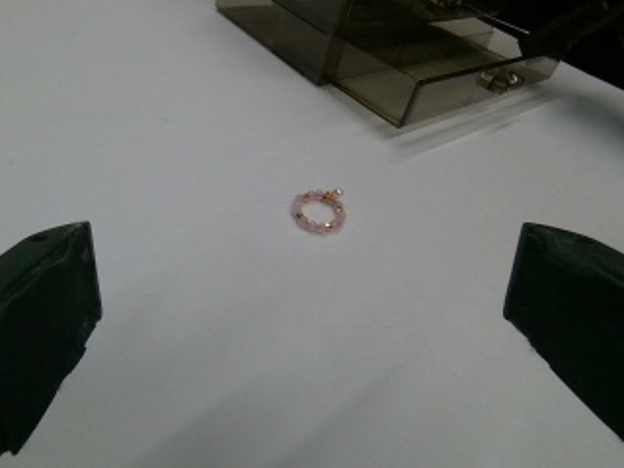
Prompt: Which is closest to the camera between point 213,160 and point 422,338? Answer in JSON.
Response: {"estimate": "point 422,338"}

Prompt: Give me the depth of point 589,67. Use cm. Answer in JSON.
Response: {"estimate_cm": 54.0}

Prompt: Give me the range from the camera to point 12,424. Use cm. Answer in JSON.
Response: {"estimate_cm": 6.1}

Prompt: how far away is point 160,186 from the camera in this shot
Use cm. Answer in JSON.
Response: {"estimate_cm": 18.9}

